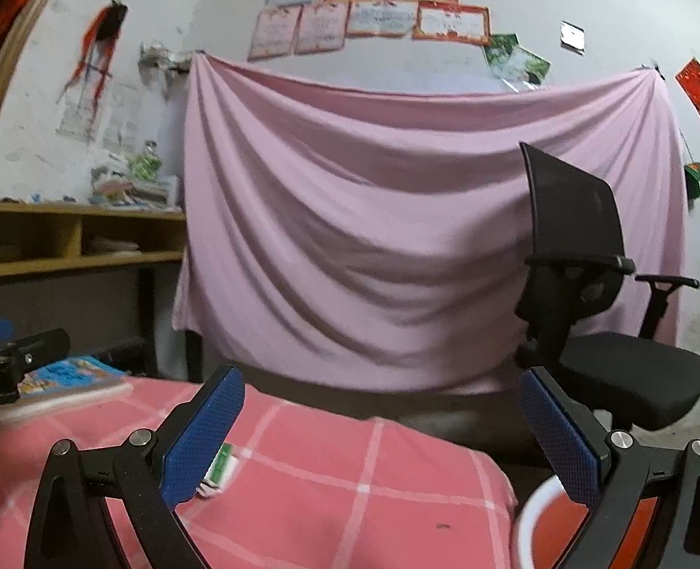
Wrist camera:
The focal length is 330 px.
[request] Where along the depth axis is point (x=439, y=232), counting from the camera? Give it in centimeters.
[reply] 92.7 cm.
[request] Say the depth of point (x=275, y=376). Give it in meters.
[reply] 1.124 m.
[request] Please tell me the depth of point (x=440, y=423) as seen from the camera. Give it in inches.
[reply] 41.4 in.
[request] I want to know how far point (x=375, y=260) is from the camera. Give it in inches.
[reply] 37.7 in.
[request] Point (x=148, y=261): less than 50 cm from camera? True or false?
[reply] False.
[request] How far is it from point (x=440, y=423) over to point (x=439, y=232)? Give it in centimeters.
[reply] 65.5 cm.
